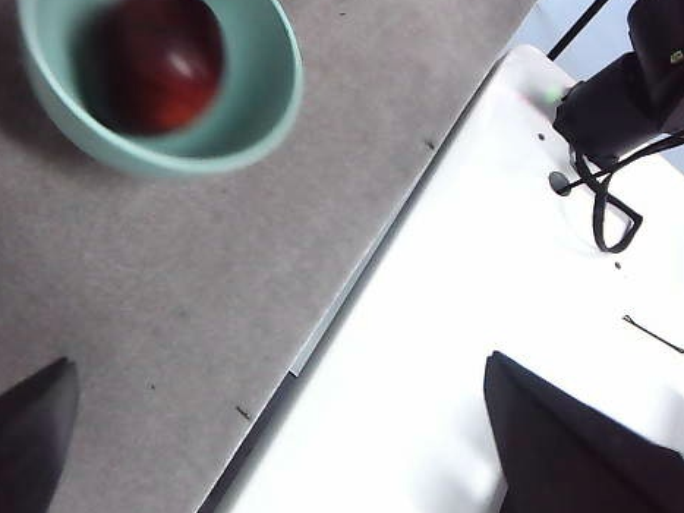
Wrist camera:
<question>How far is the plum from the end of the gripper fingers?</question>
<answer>211mm.</answer>
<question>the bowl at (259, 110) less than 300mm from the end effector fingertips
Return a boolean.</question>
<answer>True</answer>
